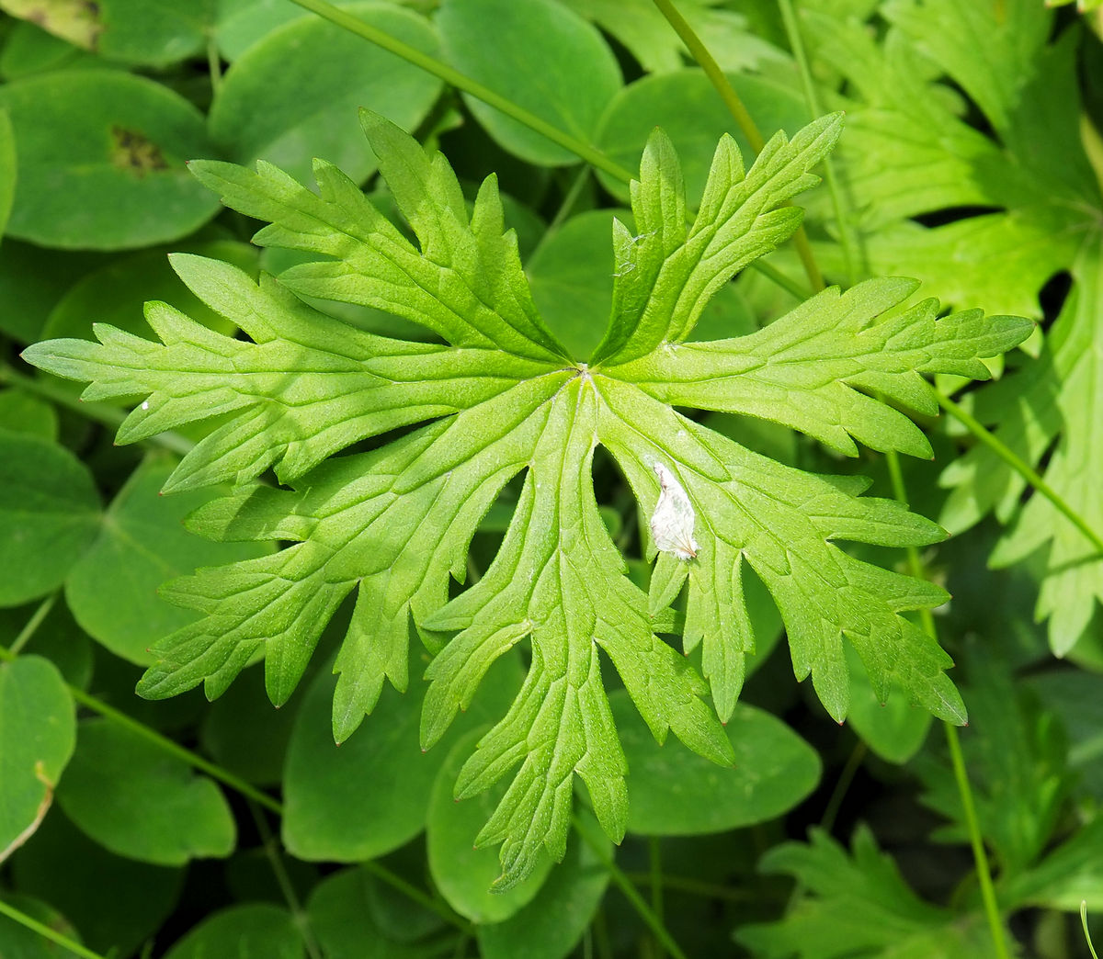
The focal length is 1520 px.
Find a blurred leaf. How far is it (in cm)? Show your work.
Location: (369, 771)
Opposite edges: (283, 837), (515, 658)
Apparent span = sqrt((515 - 283)**2 + (837 - 658)**2) = 293 px
Actual span ~ 4.0 cm
Distance from the camera = focal length * actual span / apparent span = 1520 * 4.0 / 293 = 20.8 cm
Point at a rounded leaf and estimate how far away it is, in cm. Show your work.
Location: (142, 563)
Opposite edges: (105, 645), (176, 459)
Apparent span = sqrt((176 - 105)**2 + (645 - 459)**2) = 199 px
Actual span ~ 2.7 cm
Distance from the camera = focal length * actual span / apparent span = 1520 * 2.7 / 199 = 20.6 cm
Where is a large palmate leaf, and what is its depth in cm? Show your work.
Location: (551, 445)
Opposite edges: (33, 360), (937, 530)
Apparent span = sqrt((937 - 33)**2 + (530 - 360)**2) = 920 px
Actual span ~ 10.6 cm
Distance from the camera = focal length * actual span / apparent span = 1520 * 10.6 / 920 = 17.5 cm
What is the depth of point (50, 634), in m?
0.210
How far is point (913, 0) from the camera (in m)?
0.220
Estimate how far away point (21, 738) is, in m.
0.197
